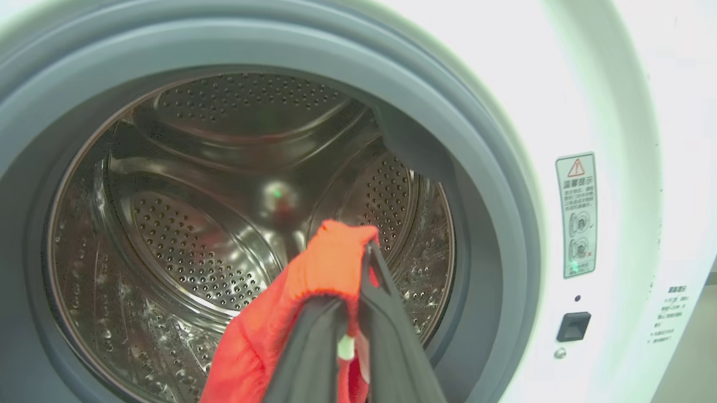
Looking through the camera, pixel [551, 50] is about thirteen centimetres away.
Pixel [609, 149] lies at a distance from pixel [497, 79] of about six centimetres.
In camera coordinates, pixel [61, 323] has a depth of nineteen centimetres.
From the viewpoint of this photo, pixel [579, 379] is nineteen centimetres away.
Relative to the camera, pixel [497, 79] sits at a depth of thirteen centimetres.
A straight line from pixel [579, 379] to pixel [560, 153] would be fifteen centimetres long.
